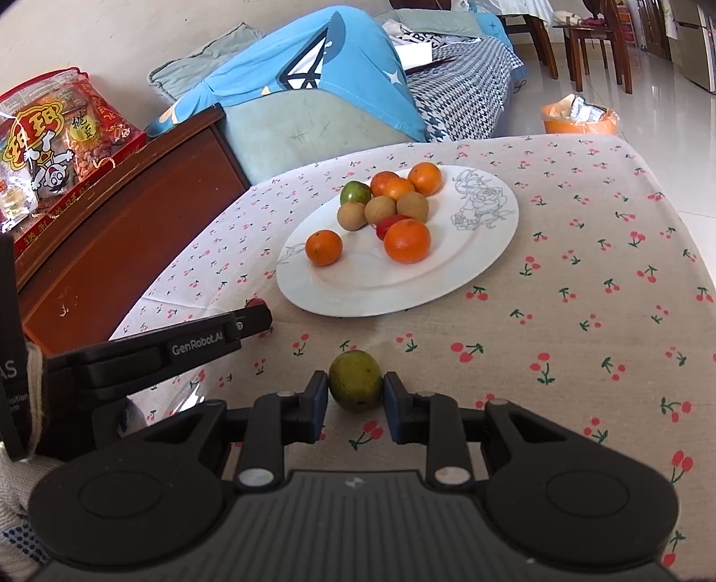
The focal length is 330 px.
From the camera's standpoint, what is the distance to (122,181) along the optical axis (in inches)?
14.11

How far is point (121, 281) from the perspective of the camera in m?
0.384

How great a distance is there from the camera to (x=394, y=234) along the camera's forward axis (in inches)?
8.91

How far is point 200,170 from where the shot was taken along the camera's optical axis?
48.0 cm

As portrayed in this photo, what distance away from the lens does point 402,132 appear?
0.404 meters

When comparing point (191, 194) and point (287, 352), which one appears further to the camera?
point (191, 194)

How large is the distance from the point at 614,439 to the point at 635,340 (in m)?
0.057

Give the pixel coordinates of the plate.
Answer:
(358, 290)

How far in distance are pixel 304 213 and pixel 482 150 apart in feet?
0.734

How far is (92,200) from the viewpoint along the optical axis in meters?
0.324

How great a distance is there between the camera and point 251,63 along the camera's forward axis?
0.388 meters

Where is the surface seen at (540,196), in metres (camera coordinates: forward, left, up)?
(0.240, -0.158, 0.088)

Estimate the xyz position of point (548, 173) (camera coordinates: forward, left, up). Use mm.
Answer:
(261, -186, 122)

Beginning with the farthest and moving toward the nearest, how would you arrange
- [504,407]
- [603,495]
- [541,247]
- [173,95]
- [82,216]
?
[173,95] > [82,216] > [541,247] > [504,407] > [603,495]

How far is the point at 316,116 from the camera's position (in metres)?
0.426

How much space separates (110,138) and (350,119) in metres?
0.480

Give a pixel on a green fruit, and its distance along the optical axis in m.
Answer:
(355,379), 0.136 m

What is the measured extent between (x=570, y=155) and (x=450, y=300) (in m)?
0.234

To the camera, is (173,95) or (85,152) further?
(173,95)
